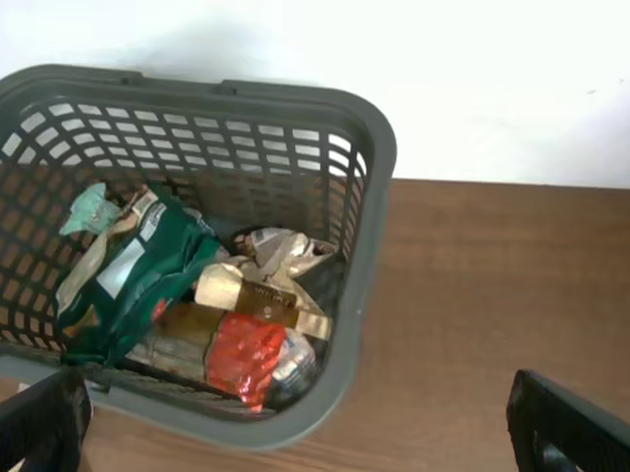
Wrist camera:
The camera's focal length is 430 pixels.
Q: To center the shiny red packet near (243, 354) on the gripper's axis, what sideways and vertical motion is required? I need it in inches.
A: Left: 2.4 inches, down: 9.1 inches
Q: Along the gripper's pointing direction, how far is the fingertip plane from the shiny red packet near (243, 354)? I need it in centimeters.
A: Approx. 28.4 centimeters
